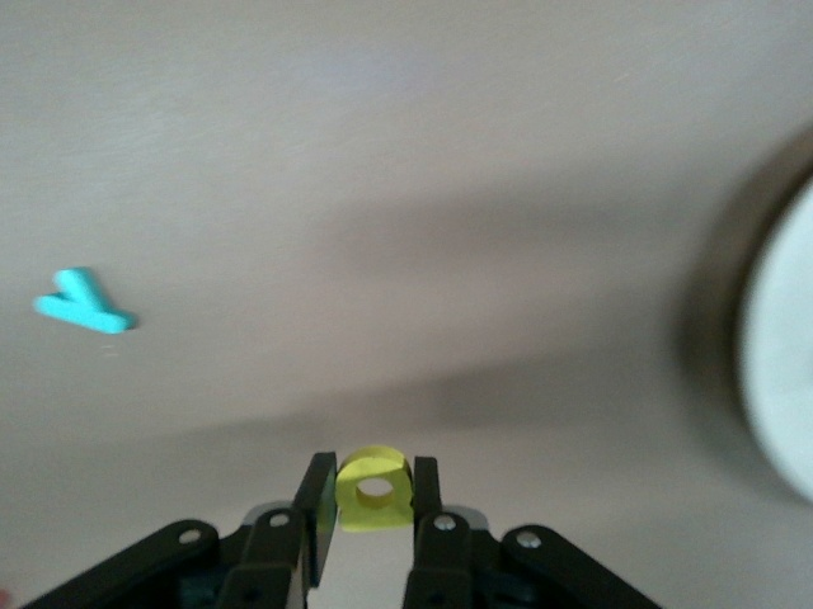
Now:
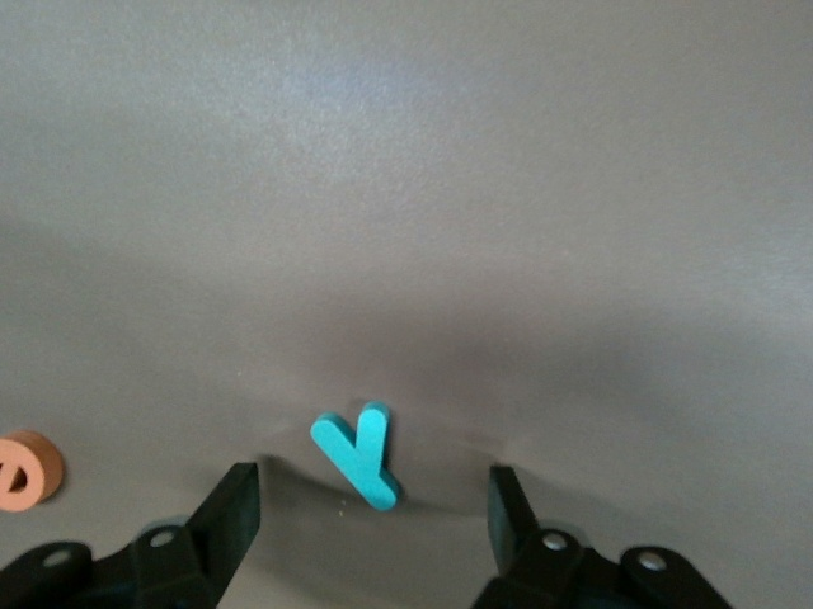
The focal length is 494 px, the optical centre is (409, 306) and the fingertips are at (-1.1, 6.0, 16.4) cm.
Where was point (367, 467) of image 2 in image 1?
[90, 309]
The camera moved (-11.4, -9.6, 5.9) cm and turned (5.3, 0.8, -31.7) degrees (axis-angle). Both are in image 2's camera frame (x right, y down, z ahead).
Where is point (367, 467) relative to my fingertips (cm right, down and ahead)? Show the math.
In image 1: (90, 309)
Lens distortion: small
With the camera's turn undone = (90, 309) rotated by (-5.3, -0.8, 31.7) degrees = (118, 183)
Shift in y = 183 − 467 = -284 px
Pixels from centre = 183 − 306 = -123 px
Depth = (focal length × move down − pixels from centre × move ahead) / shift = (494 × (-9.6) − (-123) × 5.9) / (-284) = (-4742.4 − (-725.7)) / (-284) = -4016.7 / (-284) = 14.1 cm
Right of the camera = (x − centre x) × depth / focal length = (367 − 409) × 14.1 / 494 = -1.2 cm
Down from the camera = (y − centre y) × depth / focal length = (467 − 306) × 14.1 / 494 = 4.6 cm
Offset = (right, down, depth) − fingertips = (-1.2, 4.6, 14.1) − (-1.1, 6.0, 16.4) = (-0.1, -1.4, -2.3) cm
Would closing now pinch that exact spot? maybe
